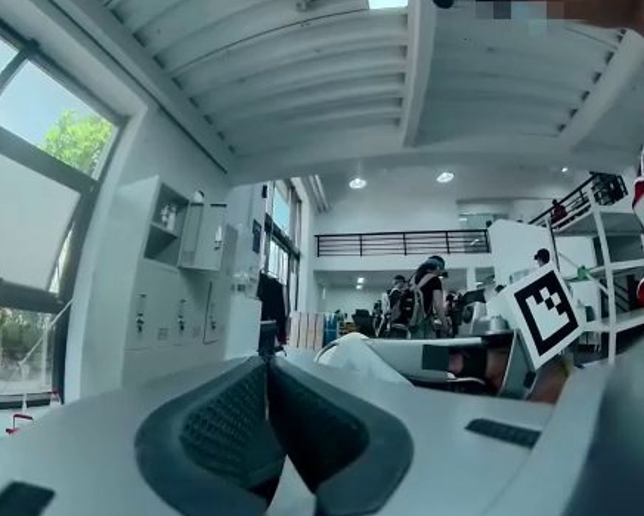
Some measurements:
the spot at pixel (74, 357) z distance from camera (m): 0.8
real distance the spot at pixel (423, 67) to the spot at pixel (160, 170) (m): 2.2
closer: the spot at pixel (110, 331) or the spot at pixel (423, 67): spot at pixel (110, 331)
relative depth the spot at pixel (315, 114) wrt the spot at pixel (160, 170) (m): 0.6
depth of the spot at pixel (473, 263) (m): 5.2
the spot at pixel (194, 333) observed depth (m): 1.3
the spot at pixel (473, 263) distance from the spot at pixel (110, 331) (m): 6.5
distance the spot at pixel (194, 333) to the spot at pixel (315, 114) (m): 2.2
